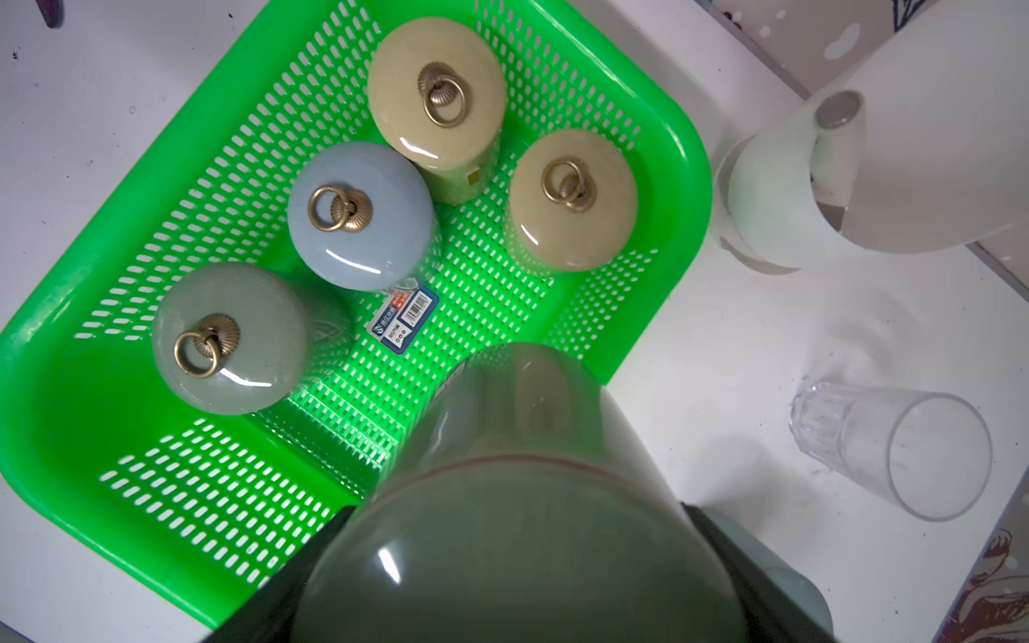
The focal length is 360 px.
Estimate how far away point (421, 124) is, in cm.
19.7
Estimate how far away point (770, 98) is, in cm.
33.7
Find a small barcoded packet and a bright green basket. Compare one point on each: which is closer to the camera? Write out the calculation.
Small barcoded packet: at (405, 311), depth ≈ 28.8 cm
Bright green basket: at (187, 494), depth ≈ 21.8 cm
Compare the depths: 21.8 < 28.8
Answer: bright green basket
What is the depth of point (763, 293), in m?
0.333
